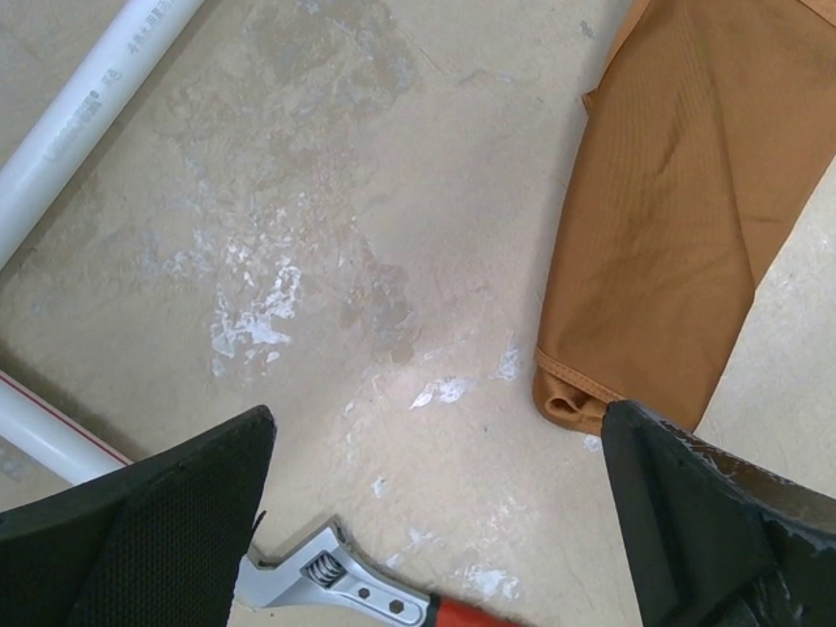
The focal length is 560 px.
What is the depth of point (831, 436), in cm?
33.8
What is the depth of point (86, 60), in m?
0.281
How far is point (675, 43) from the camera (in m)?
0.284
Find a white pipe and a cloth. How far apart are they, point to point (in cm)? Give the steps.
White pipe: pixel (146, 26), depth ≈ 28.1 cm
Cloth: pixel (726, 101), depth ≈ 29.6 cm
Offset across the image ≈ 30.1 cm
Depth offset = 29.6 - 28.1 = 1.5 cm
Distance = √(offset across the image² + depth offset²) = √(30.1² + 1.5²) = 30.1 cm
